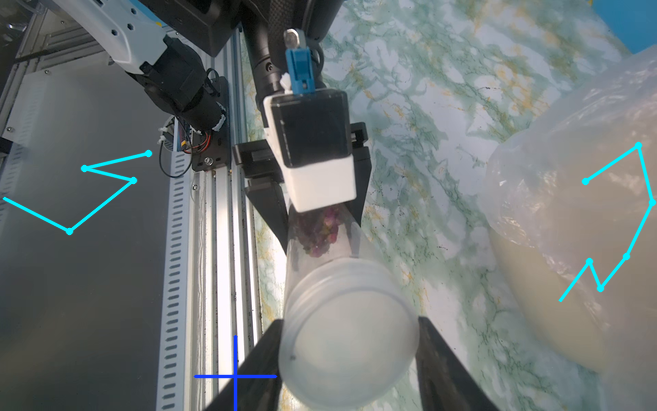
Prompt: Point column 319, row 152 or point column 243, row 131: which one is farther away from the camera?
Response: point column 243, row 131

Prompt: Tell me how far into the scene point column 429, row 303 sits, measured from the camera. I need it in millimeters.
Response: 316 mm

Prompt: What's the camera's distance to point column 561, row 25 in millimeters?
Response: 441 mm

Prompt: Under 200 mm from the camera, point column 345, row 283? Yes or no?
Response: yes

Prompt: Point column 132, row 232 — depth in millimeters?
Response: 391 mm

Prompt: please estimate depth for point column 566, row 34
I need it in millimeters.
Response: 434 mm

